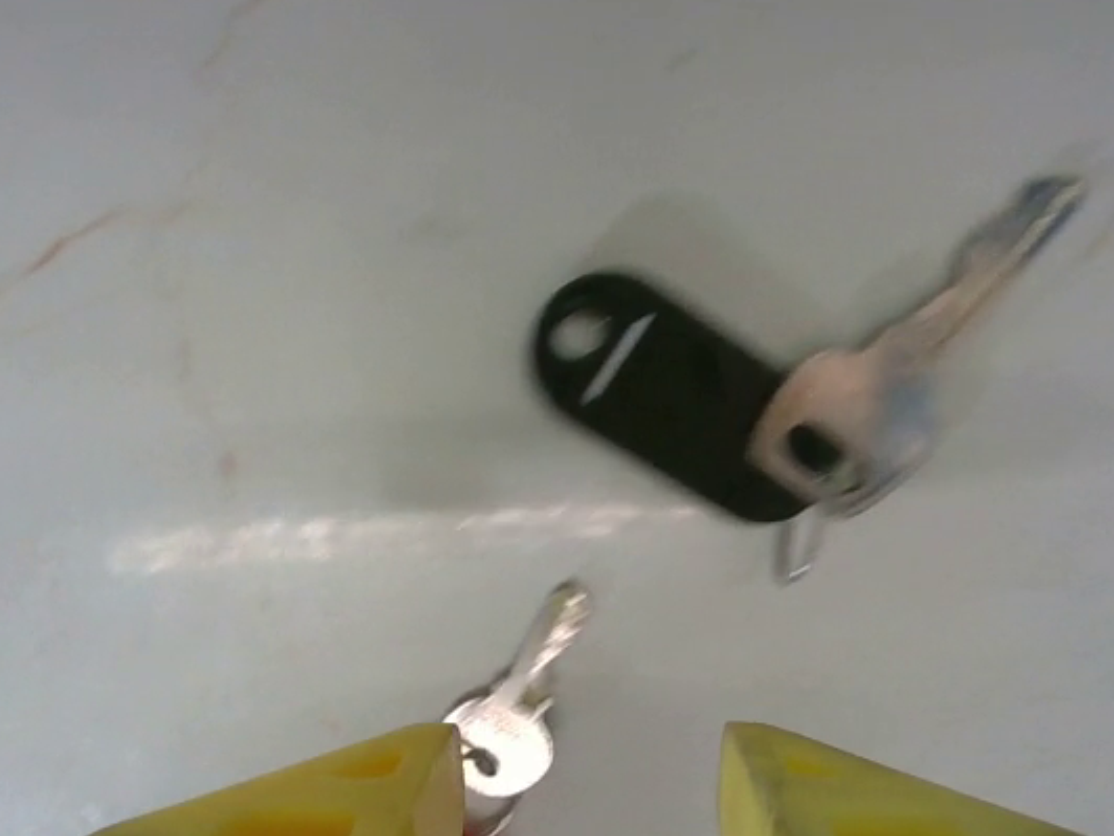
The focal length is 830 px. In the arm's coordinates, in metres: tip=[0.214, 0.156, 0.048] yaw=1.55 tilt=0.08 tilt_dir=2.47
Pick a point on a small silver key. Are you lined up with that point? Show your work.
Small silver key: pixel (511, 715)
Going straight down, the gripper lands at: (581, 600)
Offset right in the image ~ -0.011 m
Offset up in the image ~ -0.021 m
Image right, in the arm's axes = (cos(yaw), sin(yaw)) = (cos(1.55), sin(1.55)) = (0.021, 1.000)
Image up, in the arm's axes = (-sin(yaw), cos(yaw)) = (-1.000, 0.021)
Move = offset right * image right + offset up * image up = -0.011 * (0.021, 1.000) + (-0.021) * (-1.000, 0.021) = (0.021, -0.011) m
Goal = tip + move = (0.214, 0.156) + (0.021, -0.011) = (0.235, 0.145) m
Length of the move = sqrt(0.021**2 + (-0.011)**2) = 0.024 m
Lined up (within 0.02 m)? 0.024 >= 0.02, so no
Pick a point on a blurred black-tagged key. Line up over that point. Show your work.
Blurred black-tagged key: pixel (675, 399)
Going straight down, the gripper lands at: (581, 600)
Offset right in the image ~ 0.013 m
Offset up in the image ~ 0.033 m
Image right, in the arm's axes = (cos(yaw), sin(yaw)) = (cos(1.55), sin(1.55)) = (0.021, 1.000)
Image up, in the arm's axes = (-sin(yaw), cos(yaw)) = (-1.000, 0.021)
Move = offset right * image right + offset up * image up = 0.013 * (0.021, 1.000) + 0.033 * (-1.000, 0.021) = (-0.033, 0.014) m
Goal = tip + move = (0.214, 0.156) + (-0.033, 0.014) = (0.181, 0.170) m
Length of the move = sqrt((-0.033)**2 + 0.014**2) = 0.036 m
Lined up to begin with (within 0.02 m)? 0.036 >= 0.02, so no
